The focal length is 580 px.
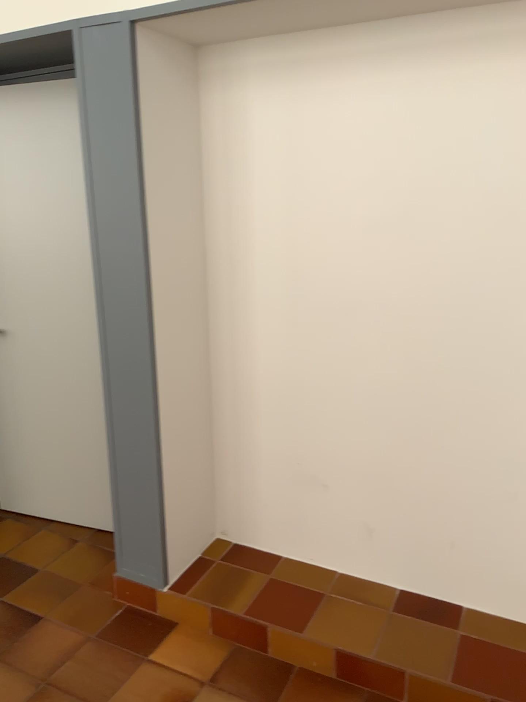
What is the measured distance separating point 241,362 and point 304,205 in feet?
2.22

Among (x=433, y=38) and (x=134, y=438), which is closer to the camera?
(x=433, y=38)

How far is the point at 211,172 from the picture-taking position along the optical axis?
2.24m

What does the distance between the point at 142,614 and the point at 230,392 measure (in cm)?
94

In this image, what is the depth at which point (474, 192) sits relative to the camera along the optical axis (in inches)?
72.8

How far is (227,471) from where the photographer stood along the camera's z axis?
2521 mm

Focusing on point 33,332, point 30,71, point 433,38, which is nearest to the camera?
point 433,38

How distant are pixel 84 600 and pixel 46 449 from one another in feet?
2.67

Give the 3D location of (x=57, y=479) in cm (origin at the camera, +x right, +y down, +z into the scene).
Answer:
(-103, 69, 292)

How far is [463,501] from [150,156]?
1659 millimetres

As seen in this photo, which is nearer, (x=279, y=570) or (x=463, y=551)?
(x=463, y=551)

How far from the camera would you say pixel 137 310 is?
208 centimetres

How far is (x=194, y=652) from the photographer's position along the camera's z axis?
6.93 feet

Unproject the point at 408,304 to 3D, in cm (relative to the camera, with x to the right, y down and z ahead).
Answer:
(51, -14, 203)

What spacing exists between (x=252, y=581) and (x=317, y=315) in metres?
1.10

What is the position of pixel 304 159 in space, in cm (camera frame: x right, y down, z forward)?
(15, -66, 207)

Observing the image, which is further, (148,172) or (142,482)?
(142,482)

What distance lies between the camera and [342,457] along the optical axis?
2.27 m

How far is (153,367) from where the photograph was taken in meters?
2.16

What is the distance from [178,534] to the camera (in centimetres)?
245

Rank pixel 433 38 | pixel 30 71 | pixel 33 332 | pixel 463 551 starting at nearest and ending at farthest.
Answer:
pixel 433 38, pixel 463 551, pixel 30 71, pixel 33 332

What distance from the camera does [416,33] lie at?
182 centimetres

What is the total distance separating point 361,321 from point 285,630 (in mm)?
1136
